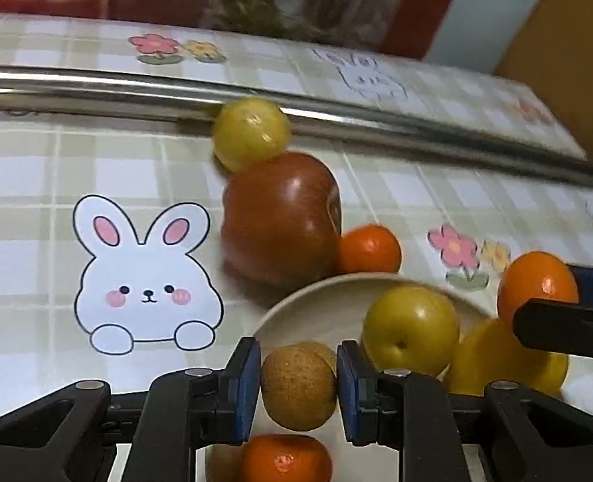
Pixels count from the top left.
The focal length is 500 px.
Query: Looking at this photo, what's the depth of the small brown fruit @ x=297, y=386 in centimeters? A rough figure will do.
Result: The camera is 14 centimeters from the small brown fruit @ x=297, y=386.
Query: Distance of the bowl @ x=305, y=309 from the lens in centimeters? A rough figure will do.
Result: 23 centimeters from the camera.
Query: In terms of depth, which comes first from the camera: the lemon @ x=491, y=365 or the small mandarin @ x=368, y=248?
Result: Should be the lemon.
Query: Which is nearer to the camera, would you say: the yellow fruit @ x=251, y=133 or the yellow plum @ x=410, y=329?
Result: It's the yellow plum.
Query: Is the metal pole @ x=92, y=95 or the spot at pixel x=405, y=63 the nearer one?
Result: Pretty sure it's the metal pole @ x=92, y=95.
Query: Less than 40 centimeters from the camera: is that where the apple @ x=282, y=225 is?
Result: Yes.
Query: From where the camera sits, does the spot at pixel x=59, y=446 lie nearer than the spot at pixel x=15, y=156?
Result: Yes.
